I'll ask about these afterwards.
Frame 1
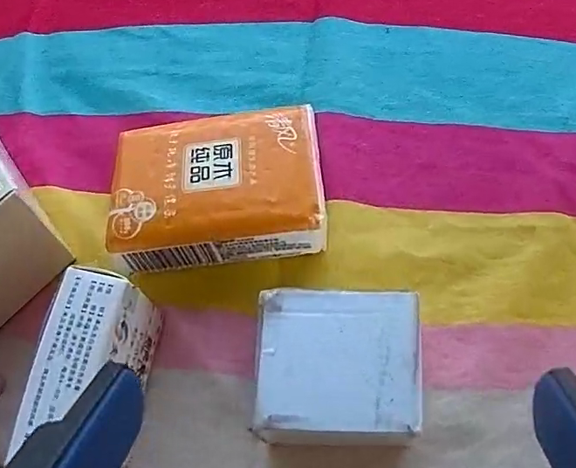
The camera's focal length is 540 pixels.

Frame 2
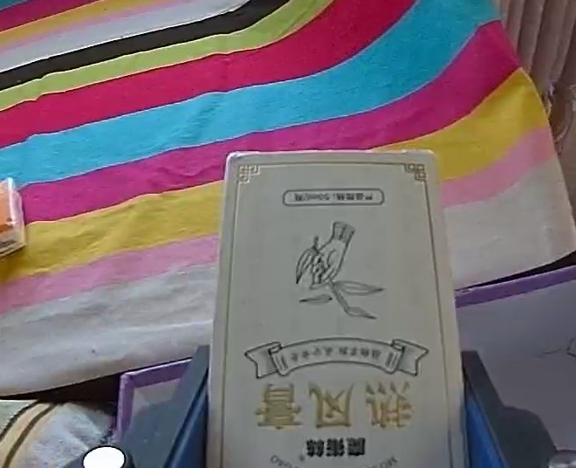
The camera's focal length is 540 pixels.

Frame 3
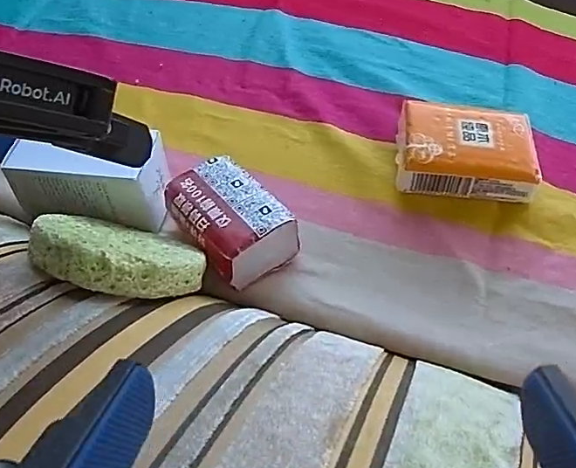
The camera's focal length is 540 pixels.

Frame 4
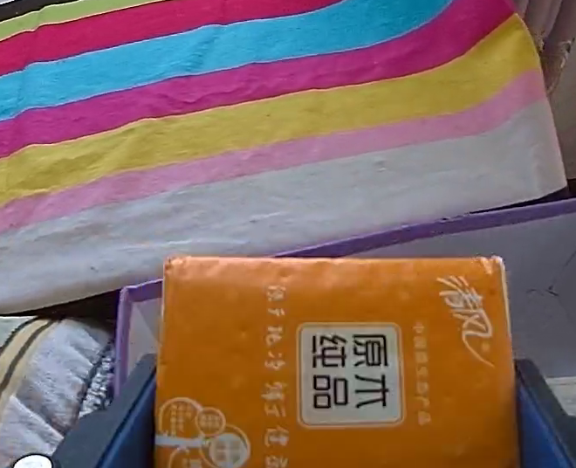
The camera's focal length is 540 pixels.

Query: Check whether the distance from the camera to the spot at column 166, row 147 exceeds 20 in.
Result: no
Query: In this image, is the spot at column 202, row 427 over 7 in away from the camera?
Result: no
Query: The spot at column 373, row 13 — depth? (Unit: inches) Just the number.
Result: 15.9
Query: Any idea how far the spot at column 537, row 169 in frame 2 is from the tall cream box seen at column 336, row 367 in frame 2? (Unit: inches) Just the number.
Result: 10.5
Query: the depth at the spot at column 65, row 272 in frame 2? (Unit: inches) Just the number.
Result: 12.2
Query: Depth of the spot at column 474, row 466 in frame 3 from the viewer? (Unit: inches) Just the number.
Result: 6.3
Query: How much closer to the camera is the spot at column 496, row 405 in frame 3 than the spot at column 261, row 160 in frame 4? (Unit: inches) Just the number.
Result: 4.8
